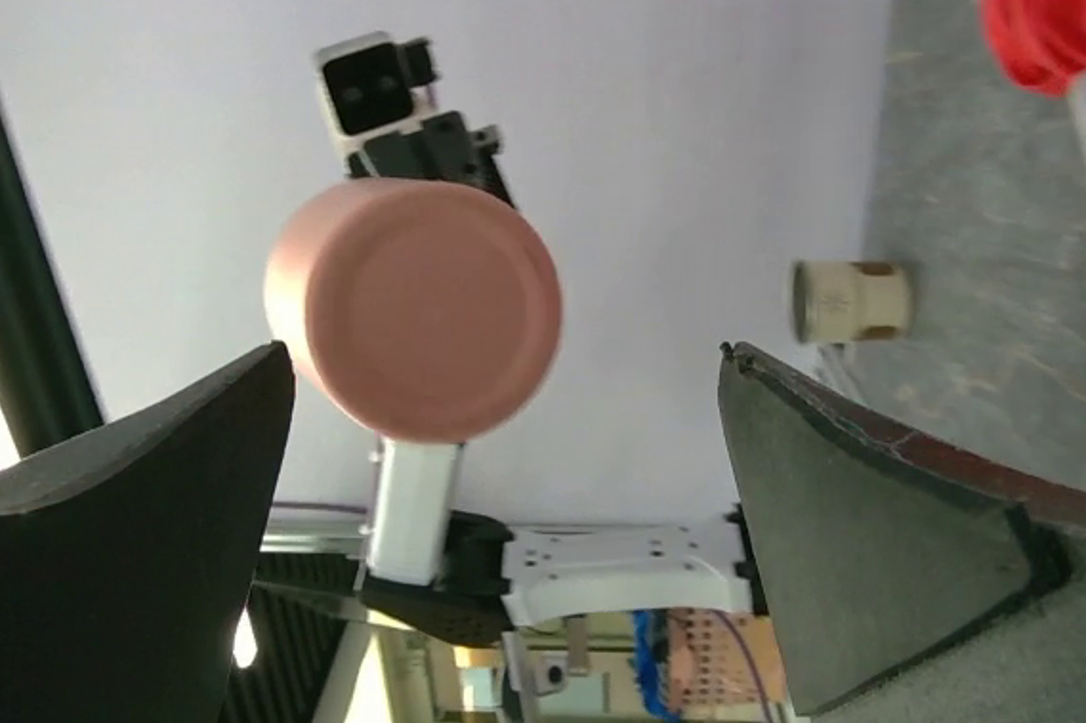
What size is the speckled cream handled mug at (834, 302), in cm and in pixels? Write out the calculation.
True span ≈ 10.0 cm
Edge pixels: (791, 302), (911, 302)
Span in the image = 911 − 791 = 120 px
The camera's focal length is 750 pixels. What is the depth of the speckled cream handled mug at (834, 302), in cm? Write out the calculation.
Depth = focal length × true span ÷ span in the image = 750 × 10.0 ÷ 120 = 62.5 cm
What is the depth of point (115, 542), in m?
0.082
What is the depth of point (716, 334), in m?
0.870
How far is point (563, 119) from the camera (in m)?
0.782
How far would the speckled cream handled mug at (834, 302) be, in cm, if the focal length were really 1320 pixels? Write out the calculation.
Depth = focal length × true span ÷ span in the image = 1320 × 10.0 ÷ 120 = 110.0 cm
